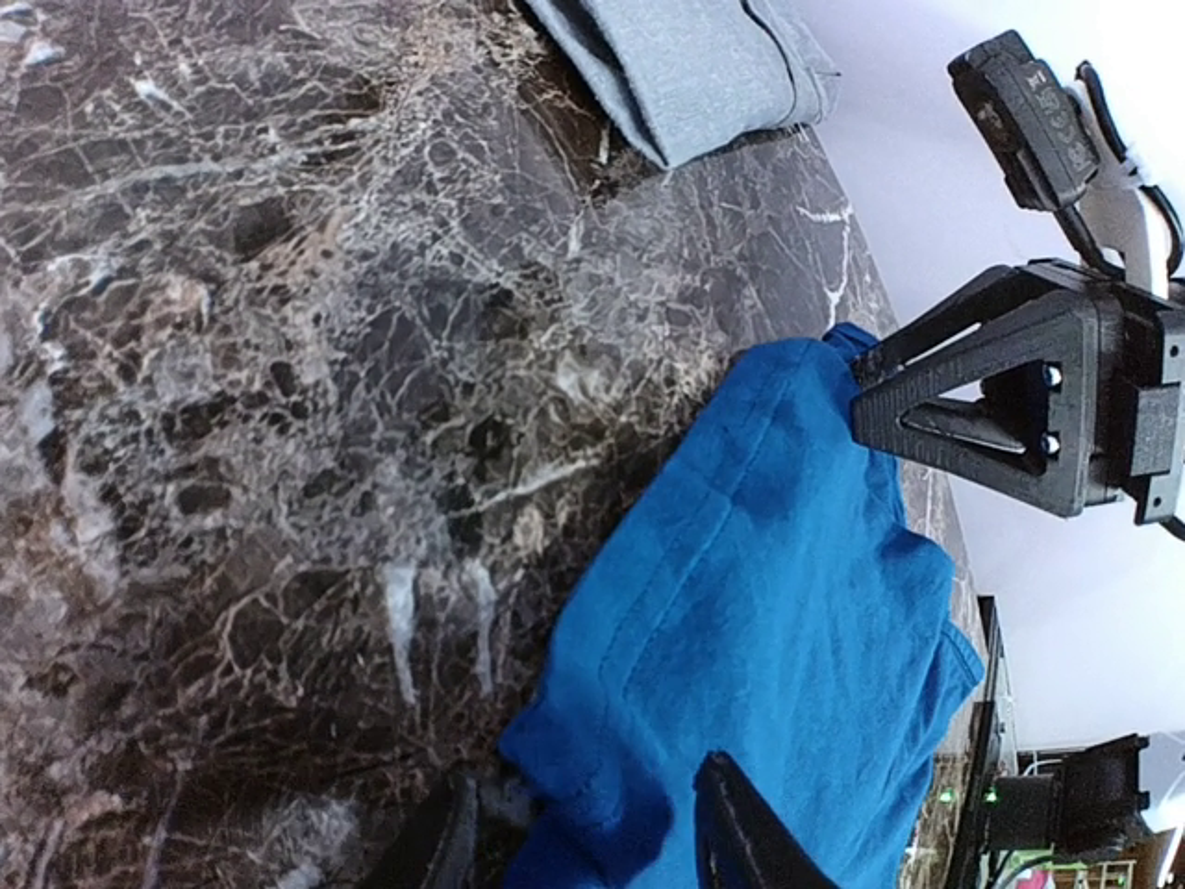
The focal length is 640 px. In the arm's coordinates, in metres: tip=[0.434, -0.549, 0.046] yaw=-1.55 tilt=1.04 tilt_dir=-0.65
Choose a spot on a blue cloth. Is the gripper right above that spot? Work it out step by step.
Blue cloth: pixel (778, 593)
Spot straight below the gripper: (554, 776)
Offset right in the image ≈ 0.058 m
Offset up in the image ≈ 0.034 m
Image right, in the arm's axes = (cos(yaw), sin(yaw)) = (cos(-1.55), sin(-1.55)) = (0.021, -1.000)
Image up, in the arm's axes = (-sin(yaw), cos(yaw)) = (1.000, 0.021)
Move = offset right × image right + offset up × image up = 0.058 × (0.021, -1.000) + 0.034 × (1.000, 0.021) = (0.035, -0.057) m
New position = tip + move = (0.434, -0.549) + (0.035, -0.057) = (0.469, -0.606) m
Distance to move = √(0.035² + (-0.057)²) = 0.067 m
Lined up (within 0.02 m)? 0.067 ≥ 0.02, so no
